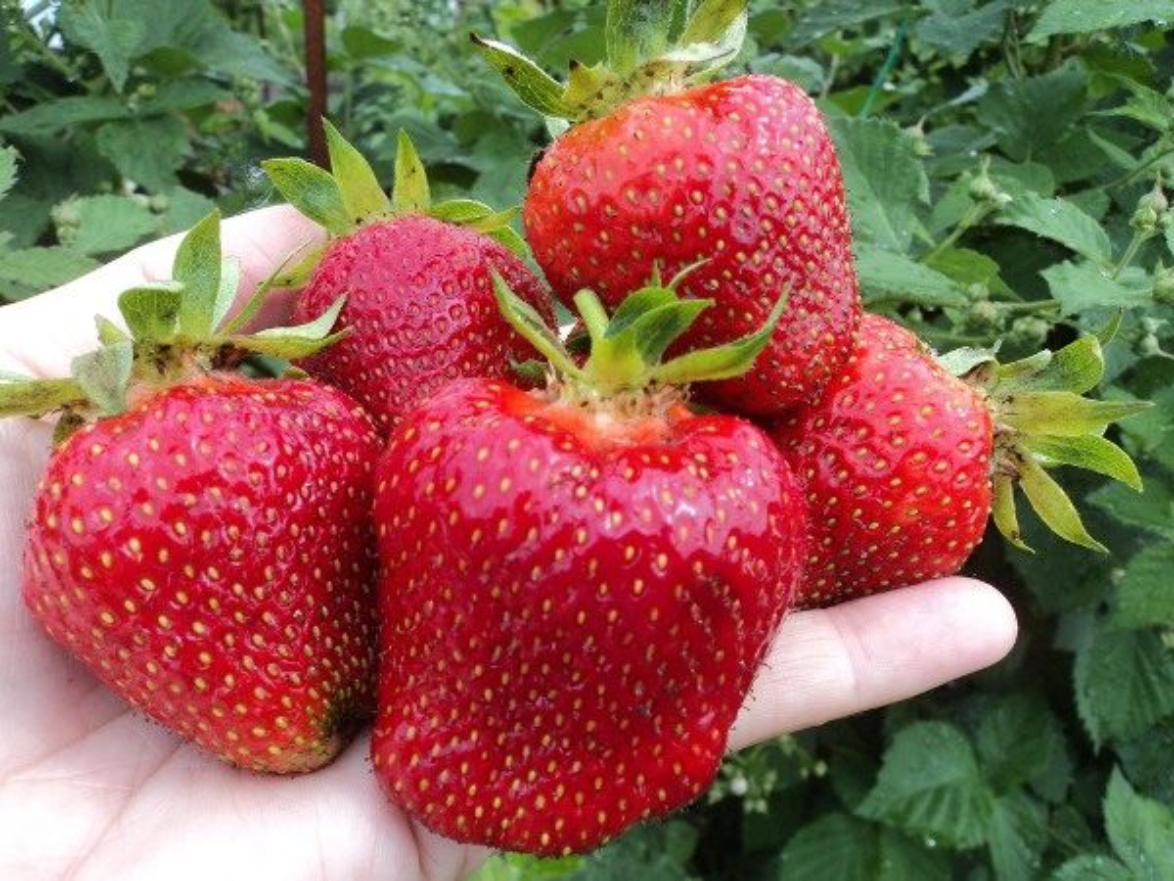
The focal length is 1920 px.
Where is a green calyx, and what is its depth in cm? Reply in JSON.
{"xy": [634, 341], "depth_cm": 24.9}
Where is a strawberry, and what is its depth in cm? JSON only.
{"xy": [576, 588], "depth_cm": 24.7}
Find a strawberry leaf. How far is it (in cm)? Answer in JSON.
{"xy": [1063, 414], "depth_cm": 29.3}
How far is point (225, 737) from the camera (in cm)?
27.1
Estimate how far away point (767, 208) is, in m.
0.272
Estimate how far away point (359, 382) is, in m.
0.292
